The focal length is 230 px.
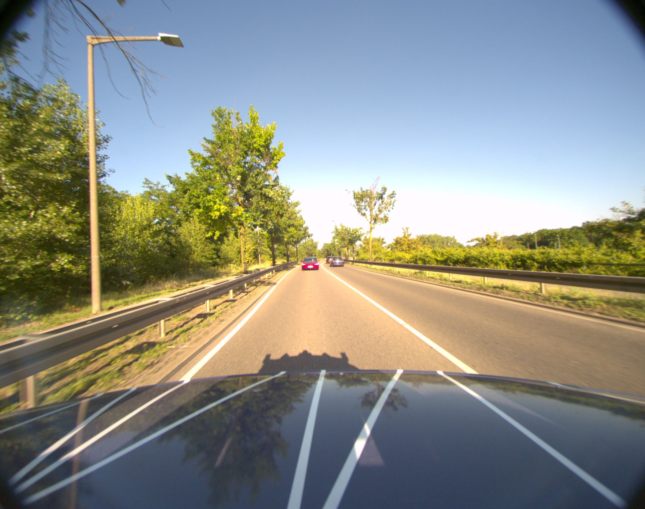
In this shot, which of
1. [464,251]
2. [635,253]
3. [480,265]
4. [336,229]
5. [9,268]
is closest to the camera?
[9,268]

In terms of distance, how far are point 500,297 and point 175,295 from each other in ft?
42.2

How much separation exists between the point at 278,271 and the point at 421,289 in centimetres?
1509

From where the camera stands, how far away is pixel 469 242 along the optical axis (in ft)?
70.9

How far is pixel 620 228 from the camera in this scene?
9.09 meters

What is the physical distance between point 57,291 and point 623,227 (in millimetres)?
23028

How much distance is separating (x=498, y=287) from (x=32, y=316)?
15686 mm

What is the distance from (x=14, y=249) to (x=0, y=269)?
1.42 m

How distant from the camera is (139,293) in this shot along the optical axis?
1088cm

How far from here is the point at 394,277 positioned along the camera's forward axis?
48.3 feet

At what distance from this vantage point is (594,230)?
10.0 m

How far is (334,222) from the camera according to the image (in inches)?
1948

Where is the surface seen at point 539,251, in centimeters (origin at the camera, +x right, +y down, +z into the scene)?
(1032, -28, 1083)

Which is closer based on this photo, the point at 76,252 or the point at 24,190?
the point at 24,190

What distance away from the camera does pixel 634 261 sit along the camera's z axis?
26.9 ft

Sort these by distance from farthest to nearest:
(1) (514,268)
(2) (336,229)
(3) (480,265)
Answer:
(2) (336,229) → (3) (480,265) → (1) (514,268)

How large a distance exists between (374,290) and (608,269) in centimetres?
896

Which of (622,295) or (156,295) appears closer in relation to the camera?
(622,295)

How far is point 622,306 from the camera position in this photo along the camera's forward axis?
16.3ft

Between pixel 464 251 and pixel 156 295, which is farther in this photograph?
pixel 464 251

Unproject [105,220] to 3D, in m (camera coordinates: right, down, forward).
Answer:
(-8.26, -1.37, 8.58)

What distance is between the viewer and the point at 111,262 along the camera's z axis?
11.4 m

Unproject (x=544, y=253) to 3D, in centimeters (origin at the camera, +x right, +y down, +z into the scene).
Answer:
(1045, -15, 1071)
